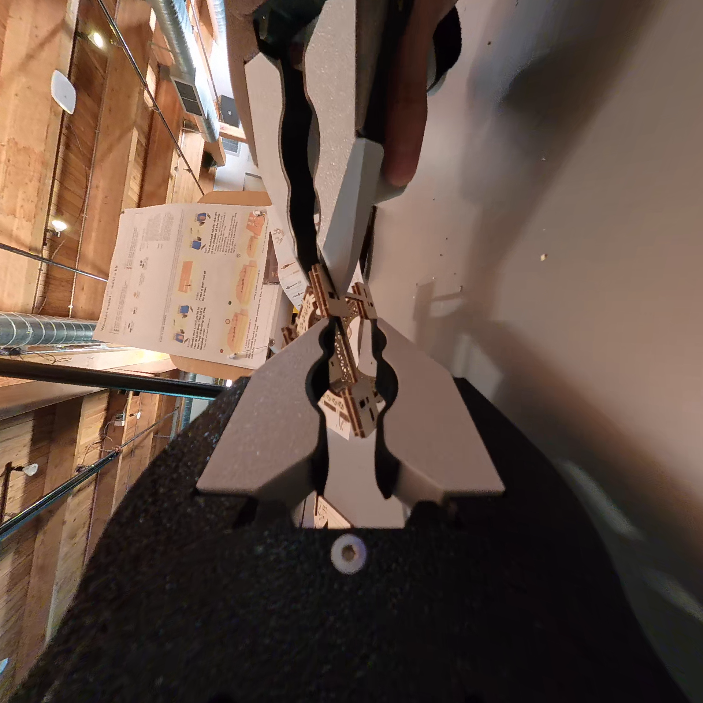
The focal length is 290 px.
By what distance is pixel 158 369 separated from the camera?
15.983 ft

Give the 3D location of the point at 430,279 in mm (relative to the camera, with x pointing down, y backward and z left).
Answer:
(-47, -194, -52)

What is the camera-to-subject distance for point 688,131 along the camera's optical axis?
0.236ft

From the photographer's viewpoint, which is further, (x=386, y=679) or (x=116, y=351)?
(x=116, y=351)

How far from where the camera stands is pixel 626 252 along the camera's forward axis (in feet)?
0.266

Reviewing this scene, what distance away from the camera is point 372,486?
0.242 metres

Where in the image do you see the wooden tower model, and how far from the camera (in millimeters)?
(344, 365), 141 millimeters

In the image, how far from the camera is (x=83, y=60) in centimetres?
332.2

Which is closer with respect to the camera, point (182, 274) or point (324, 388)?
point (324, 388)

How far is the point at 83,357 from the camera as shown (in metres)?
3.225

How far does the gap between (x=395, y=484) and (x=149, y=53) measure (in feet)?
20.036

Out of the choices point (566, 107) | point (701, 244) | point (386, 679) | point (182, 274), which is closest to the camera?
point (386, 679)

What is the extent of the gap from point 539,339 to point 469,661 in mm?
94

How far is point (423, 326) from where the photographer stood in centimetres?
19.5

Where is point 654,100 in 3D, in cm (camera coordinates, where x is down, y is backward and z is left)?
(-6.8, -8.0, -8.2)

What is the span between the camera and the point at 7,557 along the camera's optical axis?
3.344m

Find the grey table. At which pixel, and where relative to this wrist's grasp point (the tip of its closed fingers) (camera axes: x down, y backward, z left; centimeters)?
(570, 266), offset (-1.4, 5.5, -7.2)

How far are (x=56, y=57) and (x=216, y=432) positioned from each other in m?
4.447

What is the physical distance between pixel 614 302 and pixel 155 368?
18.749 ft
